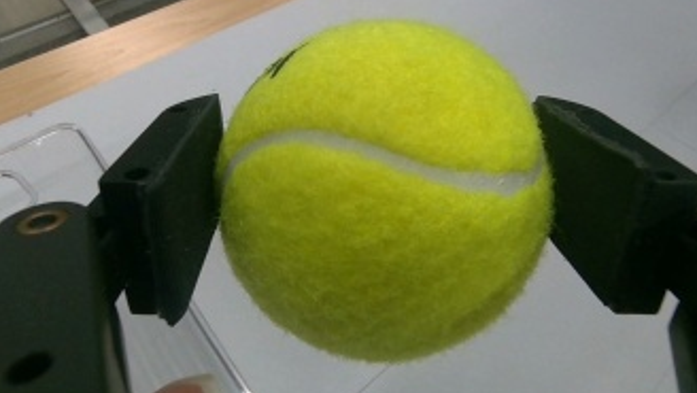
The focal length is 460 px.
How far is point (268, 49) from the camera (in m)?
0.389
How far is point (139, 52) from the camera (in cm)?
42.1
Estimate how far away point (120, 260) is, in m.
0.078
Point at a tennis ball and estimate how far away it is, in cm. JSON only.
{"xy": [385, 188], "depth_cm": 7.5}
